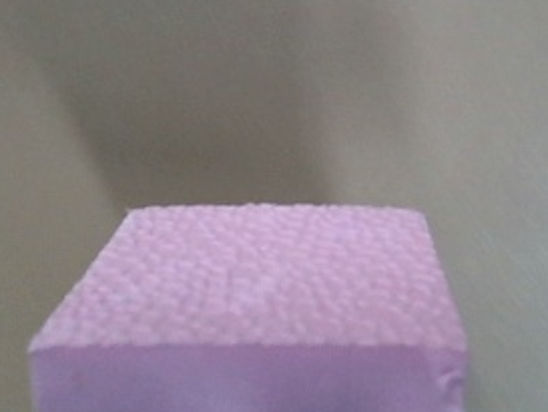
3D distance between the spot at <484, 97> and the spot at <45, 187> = 13.8 cm
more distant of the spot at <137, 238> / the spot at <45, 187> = the spot at <45, 187>
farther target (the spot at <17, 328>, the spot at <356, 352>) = the spot at <17, 328>
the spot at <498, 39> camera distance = 21.6 cm
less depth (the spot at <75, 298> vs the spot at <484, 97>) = the spot at <75, 298>
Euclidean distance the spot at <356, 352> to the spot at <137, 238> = 5.2 cm
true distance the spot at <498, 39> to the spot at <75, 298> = 14.7 cm
